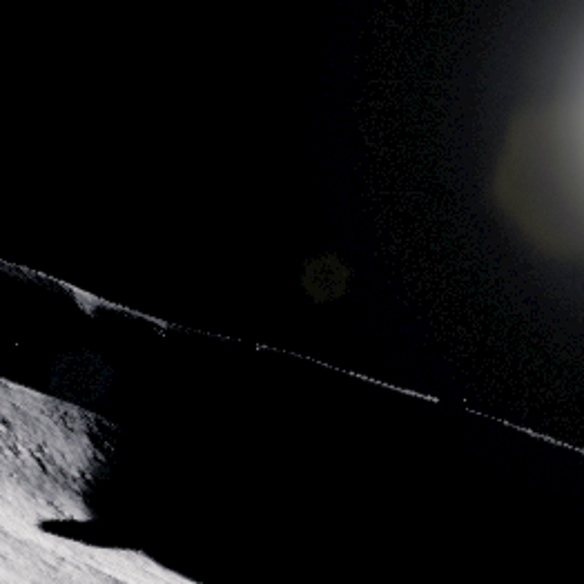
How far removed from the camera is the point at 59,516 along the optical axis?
166 ft

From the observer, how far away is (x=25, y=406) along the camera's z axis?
71.3 metres

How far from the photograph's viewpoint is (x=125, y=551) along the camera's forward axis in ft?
161

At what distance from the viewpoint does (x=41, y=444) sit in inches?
2508

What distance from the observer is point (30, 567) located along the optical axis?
1287 inches

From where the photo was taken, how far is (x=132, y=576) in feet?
140
